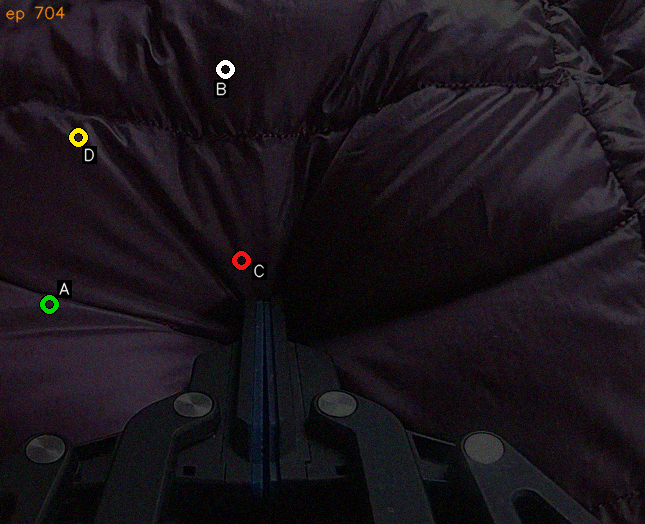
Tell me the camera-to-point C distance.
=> 4.5 inches
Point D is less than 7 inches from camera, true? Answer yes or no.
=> yes
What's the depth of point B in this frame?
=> 4.3 inches
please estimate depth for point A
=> 4.0 inches
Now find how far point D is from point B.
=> 1.7 inches
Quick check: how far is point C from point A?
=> 2.0 inches
